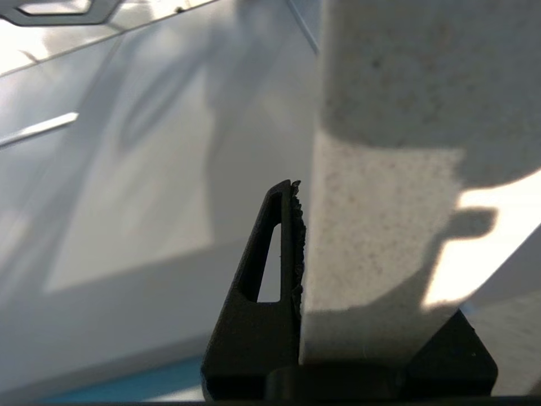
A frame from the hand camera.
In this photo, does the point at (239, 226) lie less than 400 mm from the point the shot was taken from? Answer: yes
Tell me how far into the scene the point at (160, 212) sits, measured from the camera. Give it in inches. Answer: I'd estimate 10.7 in.
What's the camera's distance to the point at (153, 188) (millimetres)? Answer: Estimated at 291 mm.
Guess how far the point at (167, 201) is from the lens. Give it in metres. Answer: Looks like 0.277 m.
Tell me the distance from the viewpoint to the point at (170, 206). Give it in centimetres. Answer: Approximately 27.3 cm.
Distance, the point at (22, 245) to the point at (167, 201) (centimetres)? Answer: approx 12.2 cm
